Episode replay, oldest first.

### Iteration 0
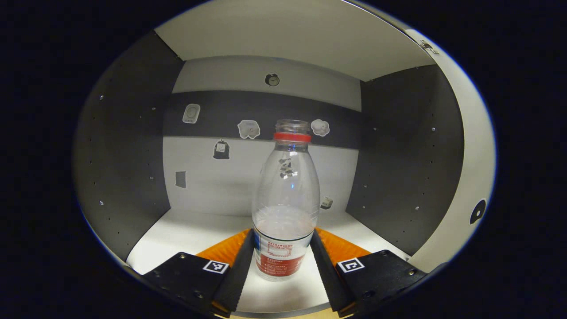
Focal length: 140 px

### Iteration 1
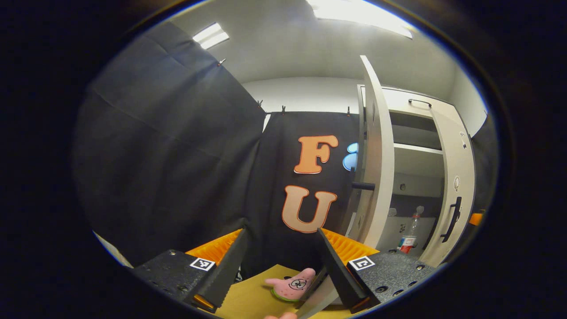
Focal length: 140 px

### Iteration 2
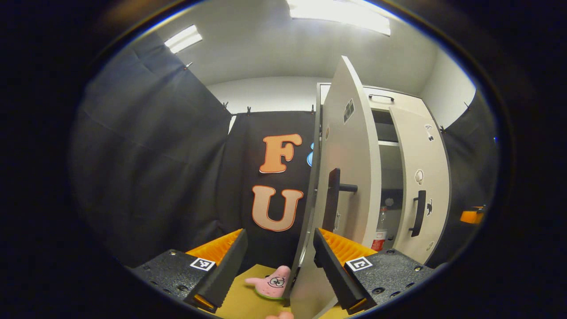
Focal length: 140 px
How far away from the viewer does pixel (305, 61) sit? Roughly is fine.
61 inches
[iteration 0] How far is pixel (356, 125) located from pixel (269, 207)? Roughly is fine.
13 inches
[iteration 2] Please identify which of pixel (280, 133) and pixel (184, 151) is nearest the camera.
Pixel (184, 151)
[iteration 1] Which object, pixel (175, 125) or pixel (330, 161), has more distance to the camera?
Pixel (330, 161)
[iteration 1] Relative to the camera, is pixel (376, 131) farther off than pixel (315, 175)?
No
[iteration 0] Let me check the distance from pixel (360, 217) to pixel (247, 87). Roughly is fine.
18 inches
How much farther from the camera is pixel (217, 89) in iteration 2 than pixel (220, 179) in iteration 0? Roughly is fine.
73 inches
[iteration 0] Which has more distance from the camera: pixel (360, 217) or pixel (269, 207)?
Pixel (360, 217)
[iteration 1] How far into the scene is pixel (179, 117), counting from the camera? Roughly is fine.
17 inches
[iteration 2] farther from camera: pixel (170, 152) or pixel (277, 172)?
Pixel (277, 172)
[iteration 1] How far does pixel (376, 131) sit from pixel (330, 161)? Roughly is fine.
26 inches
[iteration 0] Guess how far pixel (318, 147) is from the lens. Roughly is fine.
13 inches
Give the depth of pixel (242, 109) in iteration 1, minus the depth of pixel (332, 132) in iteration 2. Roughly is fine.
20 inches
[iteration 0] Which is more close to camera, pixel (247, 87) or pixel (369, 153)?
Pixel (247, 87)
